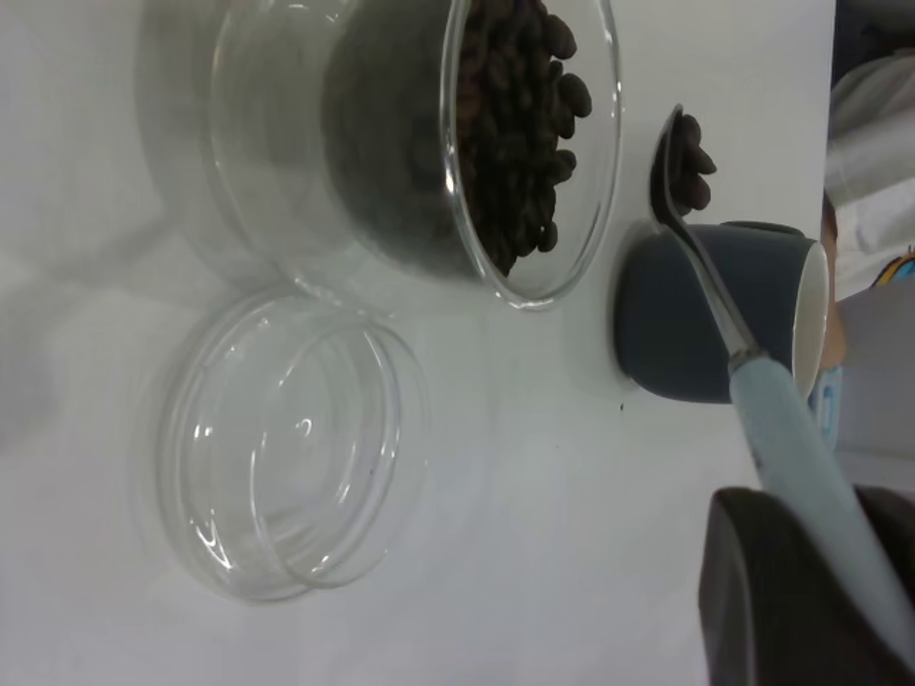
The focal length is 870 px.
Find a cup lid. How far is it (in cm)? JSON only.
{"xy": [293, 460], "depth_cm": 26.0}
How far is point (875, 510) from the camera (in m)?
0.101
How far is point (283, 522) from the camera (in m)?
0.260
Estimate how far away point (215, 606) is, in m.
0.242
